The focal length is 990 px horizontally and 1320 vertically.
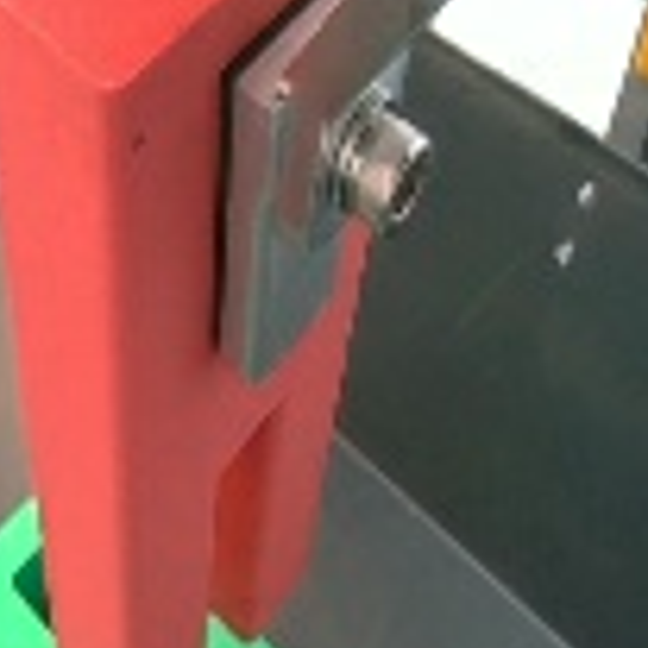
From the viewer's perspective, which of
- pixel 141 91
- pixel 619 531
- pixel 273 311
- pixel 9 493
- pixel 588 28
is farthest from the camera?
pixel 588 28

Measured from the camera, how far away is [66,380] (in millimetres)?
137

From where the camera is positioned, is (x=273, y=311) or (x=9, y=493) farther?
(x=9, y=493)

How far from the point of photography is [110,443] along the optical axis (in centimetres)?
13.9

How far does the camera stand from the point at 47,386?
142 mm

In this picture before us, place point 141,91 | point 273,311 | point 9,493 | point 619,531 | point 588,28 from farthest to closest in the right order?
point 588,28 → point 9,493 → point 619,531 → point 273,311 → point 141,91

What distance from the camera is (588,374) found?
1.346 ft

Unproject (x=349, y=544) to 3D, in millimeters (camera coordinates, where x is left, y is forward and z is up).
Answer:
(-11, 459, -77)

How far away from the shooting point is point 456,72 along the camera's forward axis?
1.352ft

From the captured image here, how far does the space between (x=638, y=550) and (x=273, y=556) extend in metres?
0.242

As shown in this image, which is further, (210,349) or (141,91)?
(210,349)

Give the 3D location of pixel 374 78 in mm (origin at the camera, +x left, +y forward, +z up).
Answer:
(-6, 123, 22)

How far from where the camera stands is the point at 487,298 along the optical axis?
42.7 centimetres

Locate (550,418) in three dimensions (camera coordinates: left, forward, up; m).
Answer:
(-0.091, 0.424, -0.030)

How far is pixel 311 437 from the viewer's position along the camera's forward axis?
0.203 meters

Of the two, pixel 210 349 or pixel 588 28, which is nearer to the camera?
pixel 210 349

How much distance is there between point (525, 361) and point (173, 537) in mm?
280

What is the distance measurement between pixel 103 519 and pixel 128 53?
66mm

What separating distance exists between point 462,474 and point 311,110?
0.351m

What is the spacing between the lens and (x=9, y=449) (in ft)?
1.510

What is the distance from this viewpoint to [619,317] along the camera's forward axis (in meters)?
0.397

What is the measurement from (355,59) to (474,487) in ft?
1.146

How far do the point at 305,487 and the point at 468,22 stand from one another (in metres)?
0.574
